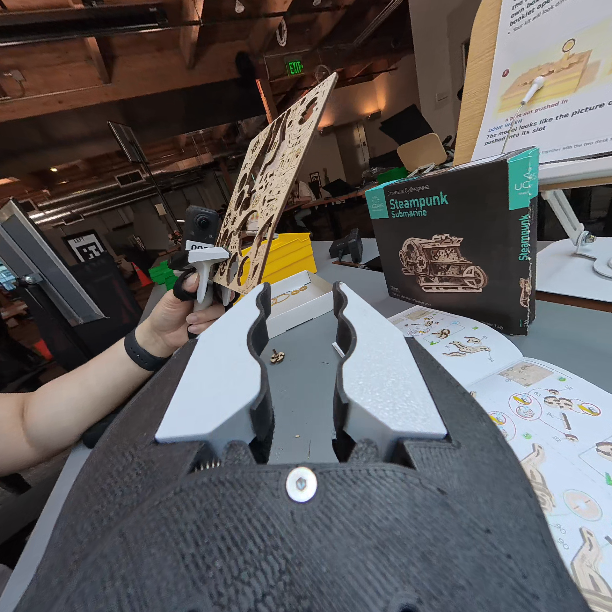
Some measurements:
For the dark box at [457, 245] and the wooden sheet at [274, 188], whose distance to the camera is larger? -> The dark box.
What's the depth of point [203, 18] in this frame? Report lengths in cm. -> 355.1 centimetres.
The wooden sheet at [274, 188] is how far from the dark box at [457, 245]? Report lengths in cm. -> 19.9 centimetres.
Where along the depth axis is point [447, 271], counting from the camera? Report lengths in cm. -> 30.0 centimetres.
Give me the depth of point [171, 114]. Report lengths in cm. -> 422.3 centimetres.
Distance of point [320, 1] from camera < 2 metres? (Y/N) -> N.
